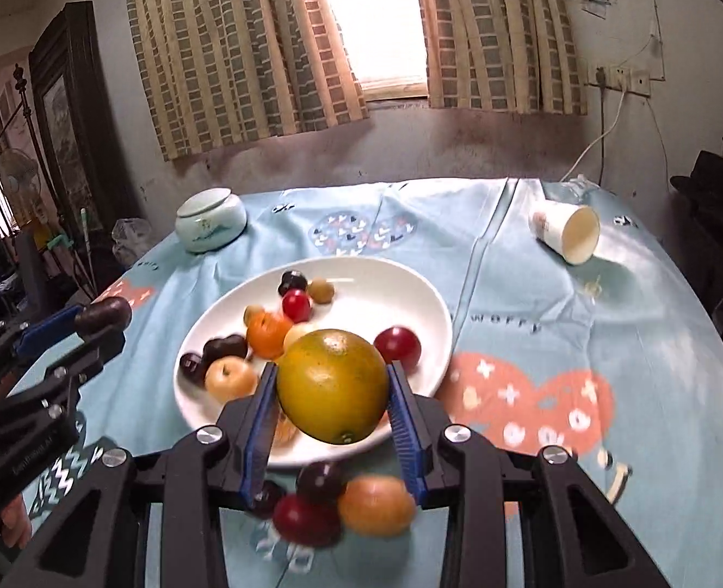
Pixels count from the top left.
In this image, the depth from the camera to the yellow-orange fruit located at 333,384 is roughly 9.7 centimeters.
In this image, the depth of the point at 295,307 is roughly 33.0 centimeters.
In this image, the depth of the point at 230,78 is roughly 94.0 centimeters.
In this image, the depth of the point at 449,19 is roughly 65.3 centimeters.
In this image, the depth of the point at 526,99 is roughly 66.5 centimeters.
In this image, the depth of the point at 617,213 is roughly 40.2 centimeters.
